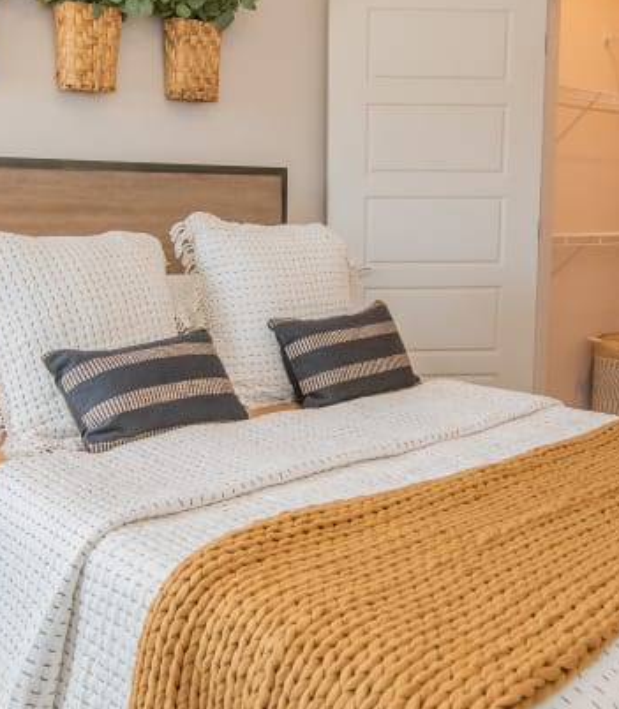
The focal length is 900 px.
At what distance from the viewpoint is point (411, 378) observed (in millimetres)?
2586

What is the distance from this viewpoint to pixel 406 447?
6.51ft

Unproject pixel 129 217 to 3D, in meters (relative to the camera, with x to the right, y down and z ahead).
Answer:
(-0.58, -0.44, 2.85)

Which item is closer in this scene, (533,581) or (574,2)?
(533,581)

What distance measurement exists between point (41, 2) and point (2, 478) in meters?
1.61

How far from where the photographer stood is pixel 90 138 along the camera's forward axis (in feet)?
9.30

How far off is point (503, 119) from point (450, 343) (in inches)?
35.0

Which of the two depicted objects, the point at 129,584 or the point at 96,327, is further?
the point at 96,327

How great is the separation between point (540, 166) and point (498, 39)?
514 millimetres

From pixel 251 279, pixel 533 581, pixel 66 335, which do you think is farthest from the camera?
pixel 251 279

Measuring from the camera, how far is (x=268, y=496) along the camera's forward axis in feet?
5.41

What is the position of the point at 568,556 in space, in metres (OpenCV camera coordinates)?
(0.39, 0.31, 1.41)

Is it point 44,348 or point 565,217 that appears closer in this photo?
point 44,348

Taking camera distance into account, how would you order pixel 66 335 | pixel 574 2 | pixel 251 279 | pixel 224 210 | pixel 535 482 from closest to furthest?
1. pixel 535 482
2. pixel 66 335
3. pixel 251 279
4. pixel 224 210
5. pixel 574 2

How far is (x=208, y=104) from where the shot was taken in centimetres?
316

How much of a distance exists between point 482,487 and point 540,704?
681 millimetres

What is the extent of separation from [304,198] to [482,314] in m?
0.85

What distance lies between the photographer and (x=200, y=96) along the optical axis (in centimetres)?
301

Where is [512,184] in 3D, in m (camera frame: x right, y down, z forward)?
(0.78, -0.67, 3.61)

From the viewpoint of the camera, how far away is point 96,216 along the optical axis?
2781 millimetres

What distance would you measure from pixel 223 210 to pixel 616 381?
2.33 metres

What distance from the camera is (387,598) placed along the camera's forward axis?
124 cm

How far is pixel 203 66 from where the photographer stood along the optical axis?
2.97 m
